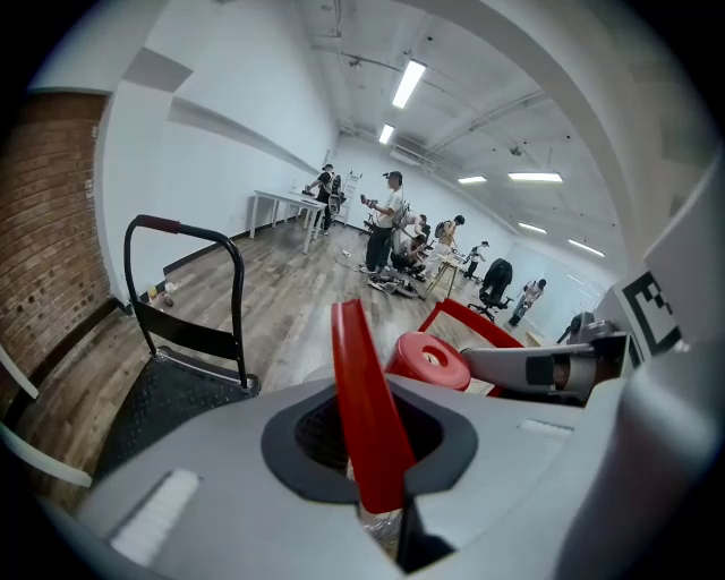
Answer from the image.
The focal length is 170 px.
The estimated depth of the surface at (375,185) from the camera is 4.89 m.
Between the surface at (373,309) and the surface at (337,242), the distance is 2.14 m.
The 3D distance between the surface at (231,231) and the surface at (375,185) comes to 4.51 m.
Between the surface at (337,242) and the surface at (373,309), the one that comes first in depth is the surface at (373,309).
The surface at (215,281) has a depth from the camera of 1.26 m.
By my estimate, the surface at (231,231) is 1.87 m from the camera.
The z-distance from the camera to the surface at (397,167) is 4.60 m.
